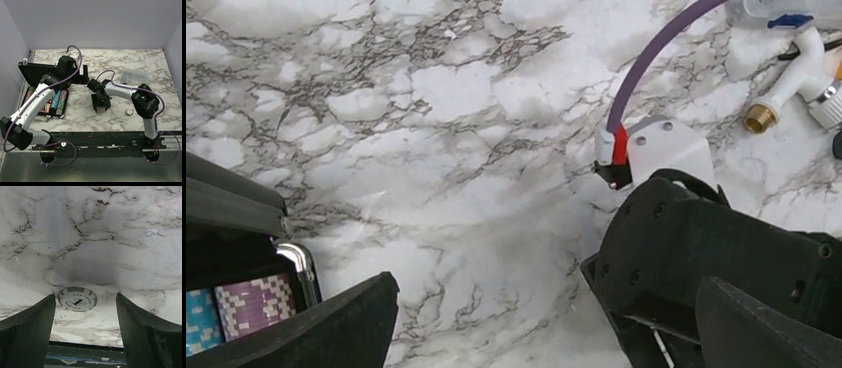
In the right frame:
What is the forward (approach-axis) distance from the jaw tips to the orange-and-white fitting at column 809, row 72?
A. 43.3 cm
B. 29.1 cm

B.

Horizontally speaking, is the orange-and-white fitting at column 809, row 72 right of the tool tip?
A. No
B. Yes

B.

